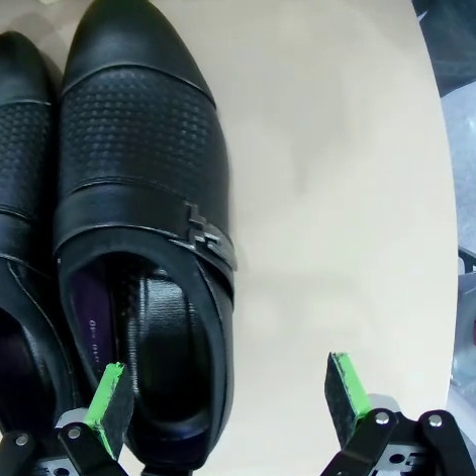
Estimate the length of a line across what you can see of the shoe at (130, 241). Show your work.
True size ≈ 7.3 cm
Edges: (54, 246), (226, 235)
Size in pixels = √((226 - 54)² + (246 - 235)²) = 172 px
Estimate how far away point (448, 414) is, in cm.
8.0
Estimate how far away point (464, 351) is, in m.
0.687
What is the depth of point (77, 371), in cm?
16.5
